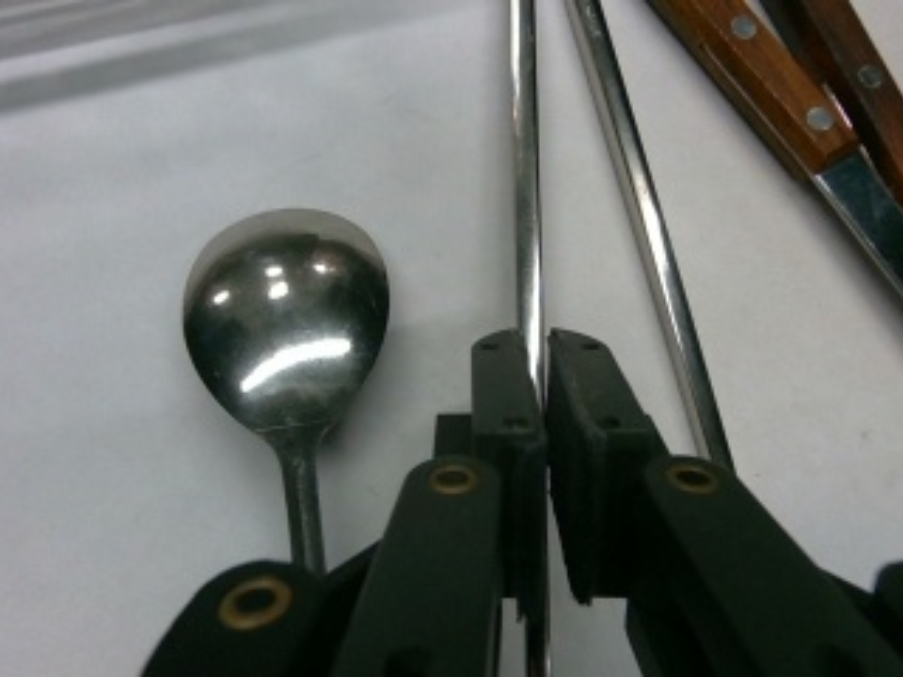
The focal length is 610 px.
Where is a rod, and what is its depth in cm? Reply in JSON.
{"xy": [526, 170], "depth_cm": 13.6}
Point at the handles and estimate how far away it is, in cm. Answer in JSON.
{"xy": [802, 97], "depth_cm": 13.5}
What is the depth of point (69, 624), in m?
0.101
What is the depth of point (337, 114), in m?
0.134
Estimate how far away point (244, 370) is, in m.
0.104
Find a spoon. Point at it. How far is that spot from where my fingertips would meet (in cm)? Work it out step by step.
Where the fingertips would meet: at (537, 380), depth ≈ 11.4 cm
Spoon: at (283, 320), depth ≈ 10.8 cm
Ahead = object depth - fingertip depth = 10.8 - 11.4 = -0.6 cm
Right of the fingertips ≈ -4.5 cm
Down from the fingertips ≈ -1.1 cm
Straight-line distance = √(ahead² + right² + down²) = √((-0.6)² + (-4.5)² + (-1.1)²) = 4.7 cm
